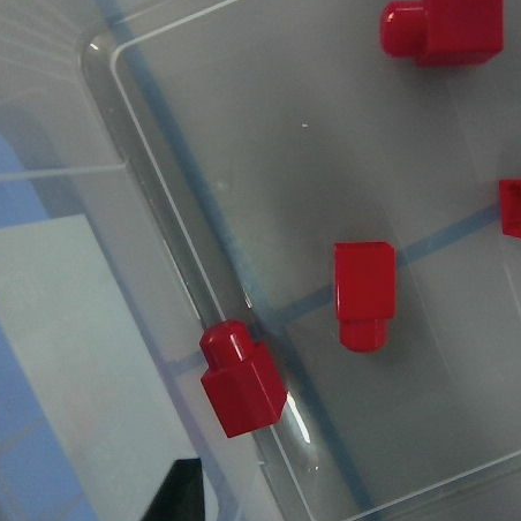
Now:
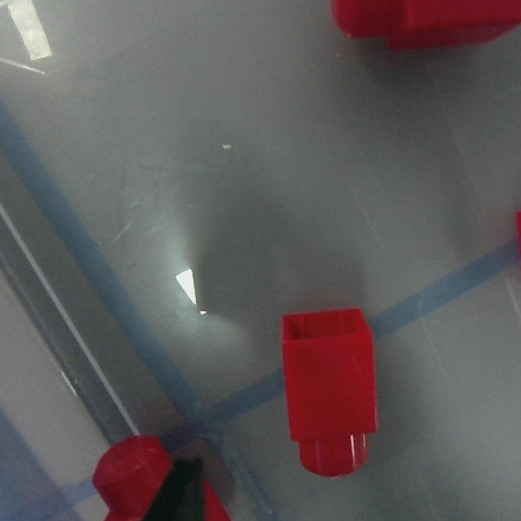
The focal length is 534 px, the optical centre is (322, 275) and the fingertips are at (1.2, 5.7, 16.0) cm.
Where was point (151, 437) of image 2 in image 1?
[239, 322]
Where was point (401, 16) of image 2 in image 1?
[424, 43]
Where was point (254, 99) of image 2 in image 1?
[325, 96]
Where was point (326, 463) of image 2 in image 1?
[358, 342]
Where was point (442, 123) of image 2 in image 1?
[452, 119]
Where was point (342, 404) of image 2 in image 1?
[372, 296]
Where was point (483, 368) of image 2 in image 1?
[473, 293]
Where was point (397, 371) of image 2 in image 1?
[410, 291]
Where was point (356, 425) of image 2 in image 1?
[380, 311]
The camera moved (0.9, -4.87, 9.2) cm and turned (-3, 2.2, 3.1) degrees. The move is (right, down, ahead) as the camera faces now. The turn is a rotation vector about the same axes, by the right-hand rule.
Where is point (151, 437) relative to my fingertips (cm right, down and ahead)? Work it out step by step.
Same point in image 1: (239, 322)
Lens distortion: small
With the camera's turn undone = (239, 322) rotated by (3, -2.2, -3.1) degrees = (220, 299)
Shift in y = 299 - 437 = -138 px
Pixels from centre = 299 - 275 = 24 px
Depth = (focal length × move down - pixels from centre × move ahead) / shift = (534 × (-4.87) - 24 × 9.2) / (-138) = (-2600.58 - 220.8) / (-138) = -2821.38 / (-138) = 20.4 cm
Right of the camera = (x - centre x) × depth / focal length = (151 - 322) × 20.4 / 534 = -6.5 cm
Down from the camera = (y - centre y) × depth / focal length = (437 - 275) × 20.4 / 534 = 6.2 cm
From the fingertips = (right, down, depth) - fingertips = (-6.5, 6.2, 20.4) - (1.2, 5.7, 16.0) = (-7.7, 0.5, 4.4) cm
Is that point where the fingertips would close? no
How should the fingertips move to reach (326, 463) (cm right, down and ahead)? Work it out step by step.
Same point in image 1: (358, 342)
Lens distortion: small
With the camera's turn undone = (358, 342) rotated by (3, -2.2, -3.1) degrees = (340, 312)
Shift in y = 312 - 463 = -151 px
Pixels from centre = 312 - 275 = 37 px
Depth = (focal length × move down - pixels from centre × move ahead) / shift = (534 × (-4.87) - 37 × 9.2) / (-151) = (-2600.58 - 340.4) / (-151) = -2940.98 / (-151) = 19.5 cm
Right of the camera = (x - centre x) × depth / focal length = (326 - 322) × 19.5 / 534 = 0.1 cm
Down from the camera = (y - centre y) × depth / focal length = (463 - 275) × 19.5 / 534 = 6.9 cm
From the fingertips = (right, down, depth) - fingertips = (0.1, 6.9, 19.5) - (1.2, 5.7, 16.0) = (-1.1, 1.2, 3.5) cm
Is that point where the fingertips would close? no
